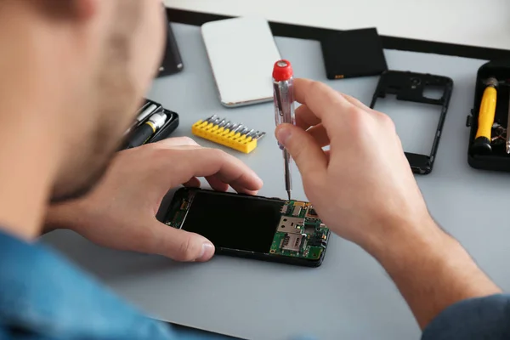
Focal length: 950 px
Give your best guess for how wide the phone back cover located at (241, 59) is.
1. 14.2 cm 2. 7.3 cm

2

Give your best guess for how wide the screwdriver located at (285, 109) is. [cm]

1.6 cm

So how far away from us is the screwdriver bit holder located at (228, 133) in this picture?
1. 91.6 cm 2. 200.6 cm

1

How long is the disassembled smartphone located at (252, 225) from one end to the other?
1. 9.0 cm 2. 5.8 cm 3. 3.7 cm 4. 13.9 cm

4

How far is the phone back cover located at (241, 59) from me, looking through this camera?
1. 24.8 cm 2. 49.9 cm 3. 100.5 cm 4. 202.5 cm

3

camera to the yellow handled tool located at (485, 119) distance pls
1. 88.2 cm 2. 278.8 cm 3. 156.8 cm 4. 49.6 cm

1

